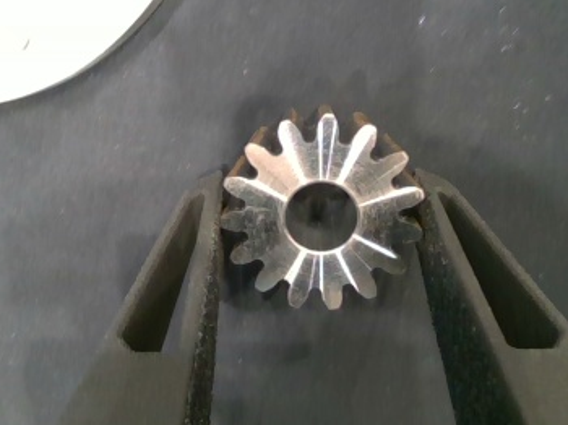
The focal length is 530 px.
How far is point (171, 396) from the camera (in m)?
0.070
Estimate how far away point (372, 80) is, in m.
0.124
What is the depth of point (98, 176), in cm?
13.7
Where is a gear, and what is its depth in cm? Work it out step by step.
Location: (322, 176)
Opposite edges: (287, 283), (362, 125)
Apparent size = √((362 - 287)² + (283 - 125)²) = 175 px
Real size ≈ 3.8 cm
Depth = focal length × real size / apparent size = 530 × 3.8 / 175 = 11.5 cm
